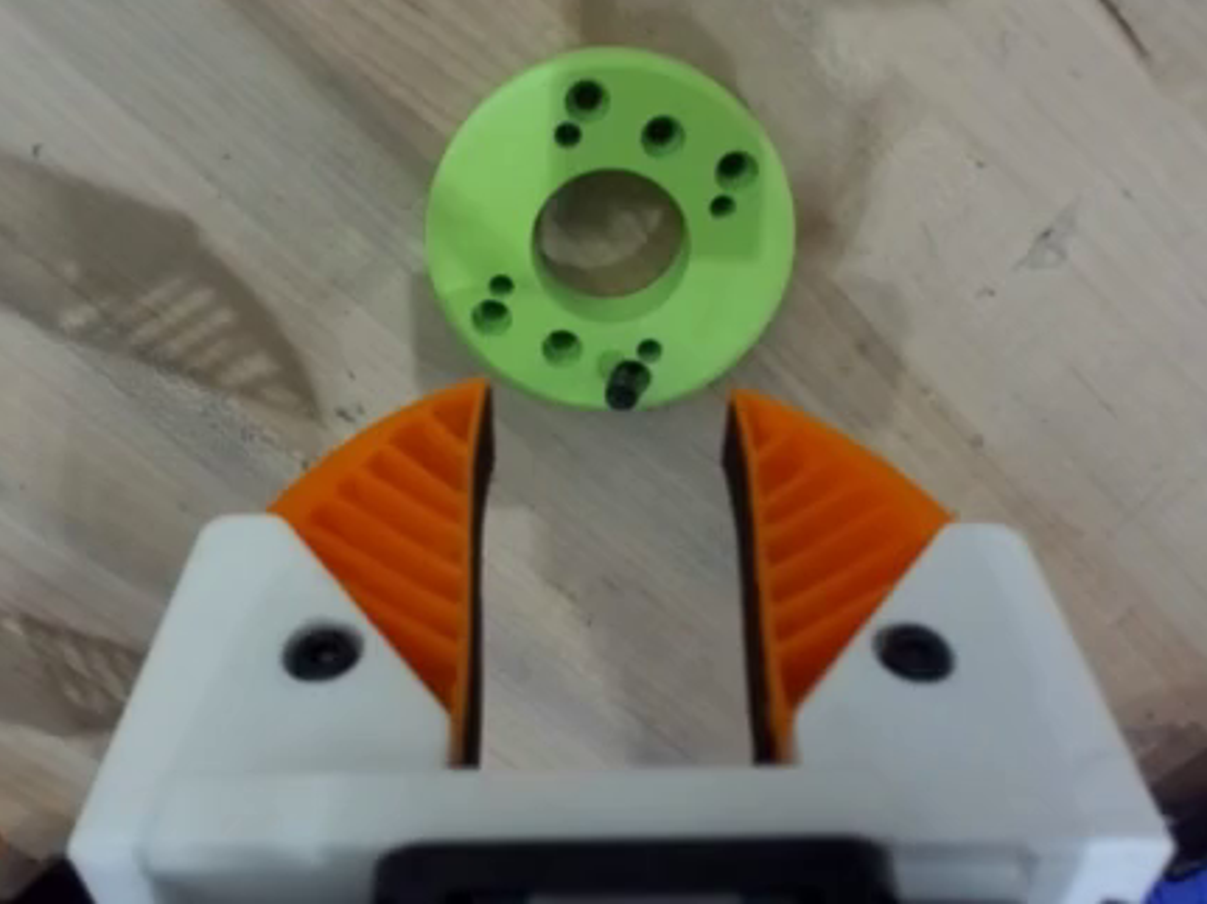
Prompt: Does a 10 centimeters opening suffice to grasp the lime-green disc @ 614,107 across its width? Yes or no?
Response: Yes.

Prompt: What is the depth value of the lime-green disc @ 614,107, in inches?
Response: About 9.0 inches.

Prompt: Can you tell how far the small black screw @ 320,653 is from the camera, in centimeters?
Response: It's 14.9 centimeters away.

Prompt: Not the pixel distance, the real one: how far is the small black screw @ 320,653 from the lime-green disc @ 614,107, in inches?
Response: 5.4 inches

